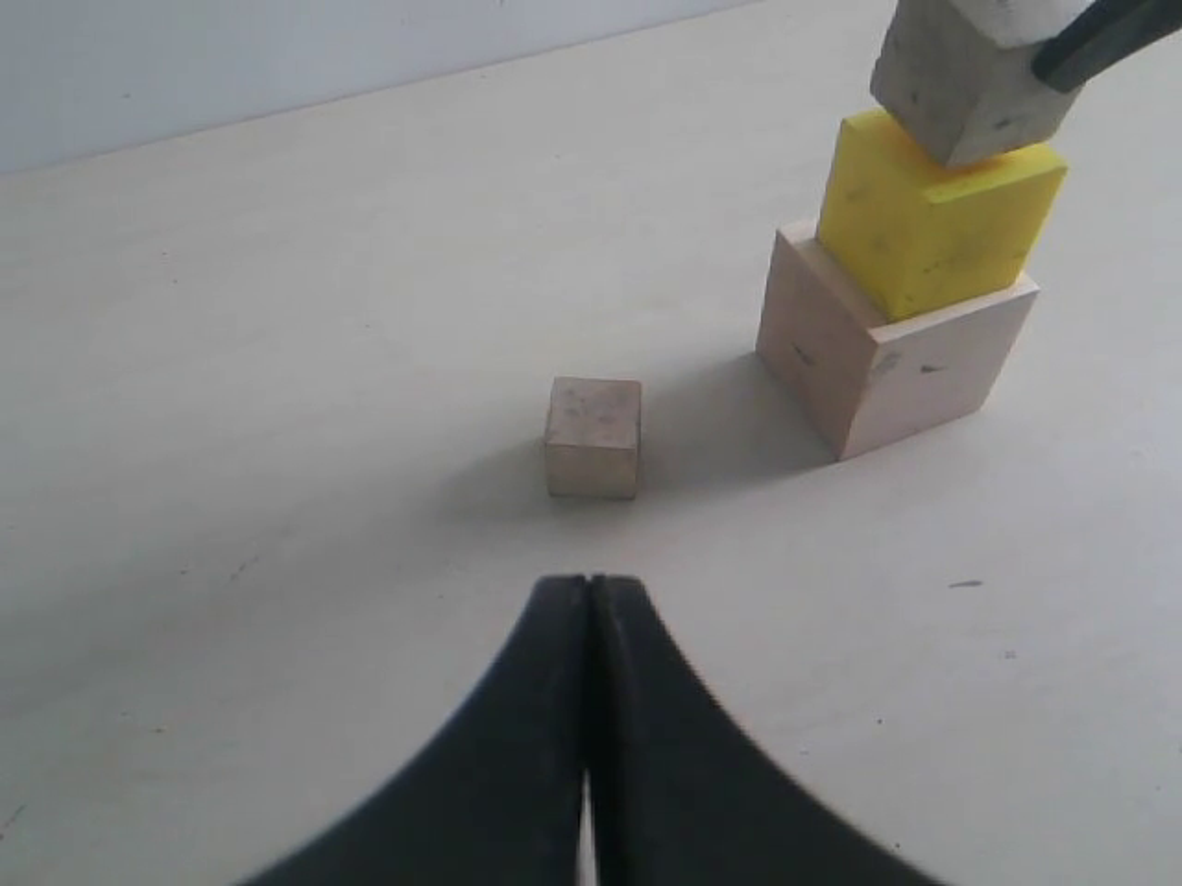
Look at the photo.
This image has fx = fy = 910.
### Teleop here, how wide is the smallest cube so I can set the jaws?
40 millimetres.

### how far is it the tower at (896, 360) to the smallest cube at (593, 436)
130 millimetres.

